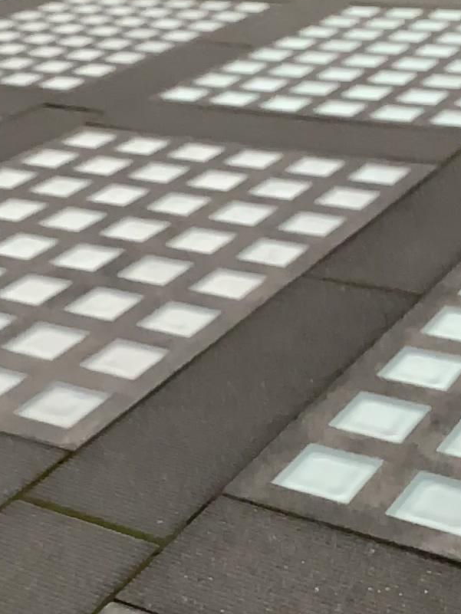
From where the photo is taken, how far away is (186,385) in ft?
10.3

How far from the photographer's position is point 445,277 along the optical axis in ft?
11.9

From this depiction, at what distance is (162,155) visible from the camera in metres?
4.90

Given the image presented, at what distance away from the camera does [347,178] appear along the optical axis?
4496 mm

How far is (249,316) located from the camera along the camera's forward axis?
11.4 feet

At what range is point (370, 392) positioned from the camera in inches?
120

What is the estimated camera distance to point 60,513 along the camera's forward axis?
104 inches

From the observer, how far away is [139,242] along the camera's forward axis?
13.4 ft
